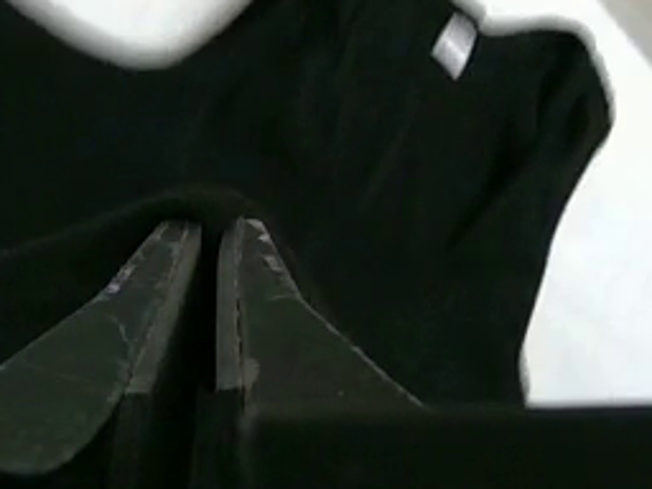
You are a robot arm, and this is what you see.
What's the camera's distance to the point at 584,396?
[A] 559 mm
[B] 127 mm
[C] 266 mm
A
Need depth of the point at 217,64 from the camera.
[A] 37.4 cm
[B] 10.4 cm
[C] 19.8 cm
A
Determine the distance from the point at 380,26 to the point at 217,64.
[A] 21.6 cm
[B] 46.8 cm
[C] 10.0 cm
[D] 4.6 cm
C
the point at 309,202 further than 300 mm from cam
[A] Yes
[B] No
A
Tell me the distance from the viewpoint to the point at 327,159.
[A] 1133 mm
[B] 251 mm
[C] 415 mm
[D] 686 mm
C
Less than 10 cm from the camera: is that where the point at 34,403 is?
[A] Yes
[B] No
A
